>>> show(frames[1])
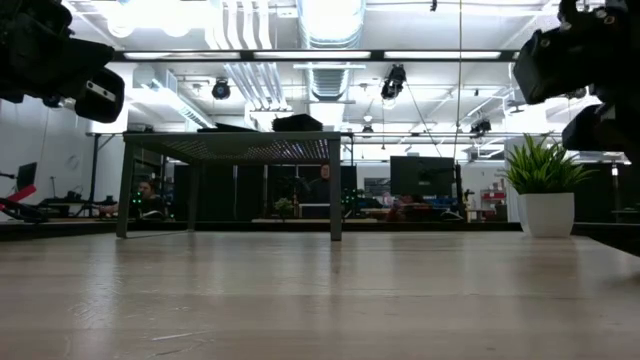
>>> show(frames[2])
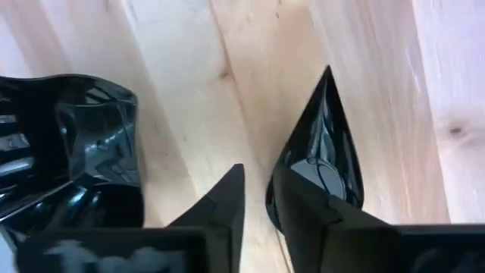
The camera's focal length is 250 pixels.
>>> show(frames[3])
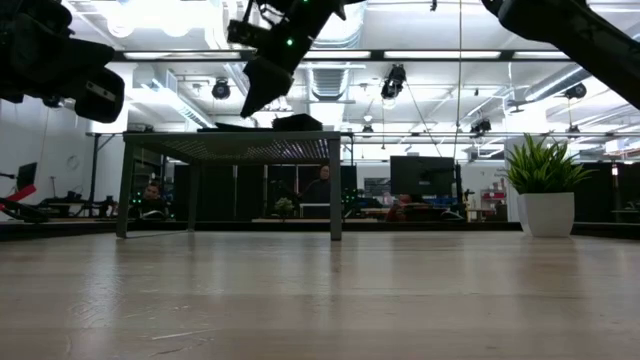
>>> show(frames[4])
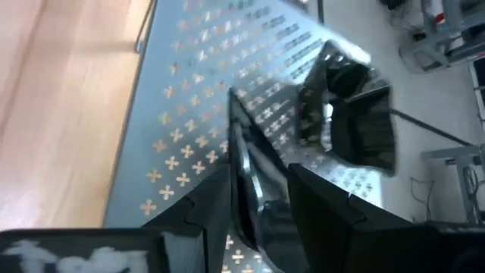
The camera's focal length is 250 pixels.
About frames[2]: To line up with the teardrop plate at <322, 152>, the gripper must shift right.
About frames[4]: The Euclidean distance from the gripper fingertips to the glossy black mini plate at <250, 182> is 0.015 meters.
